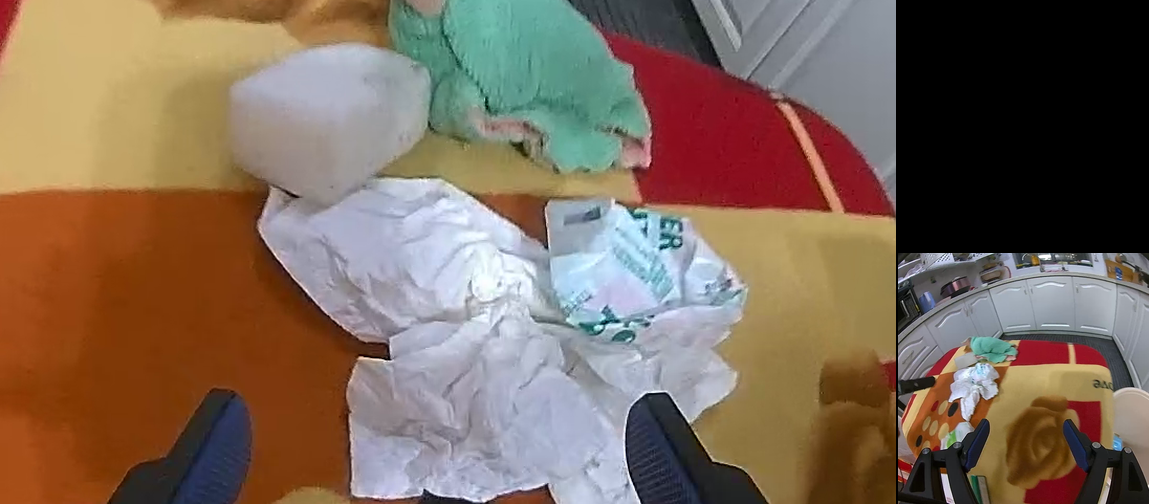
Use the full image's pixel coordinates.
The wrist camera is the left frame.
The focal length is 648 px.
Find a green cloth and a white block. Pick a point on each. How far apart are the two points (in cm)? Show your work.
Green cloth: at (514, 70), depth ~ 20.1 cm
White block: at (332, 116), depth ~ 18.6 cm
Offset in the image plane ~ 5.8 cm
Depth offset = 20.1 - 18.6 = 1.5 cm
Total distance = sqrt(offset in the image plane**2 + depth offset**2) = sqrt(5.8**2 + 1.5**2) = 6.0 cm
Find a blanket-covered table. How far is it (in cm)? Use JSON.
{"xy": [26, 294], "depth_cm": 16.3}
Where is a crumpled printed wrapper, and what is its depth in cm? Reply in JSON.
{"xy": [642, 274], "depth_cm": 18.0}
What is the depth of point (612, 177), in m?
0.25
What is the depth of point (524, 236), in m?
0.21
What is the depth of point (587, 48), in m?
0.22
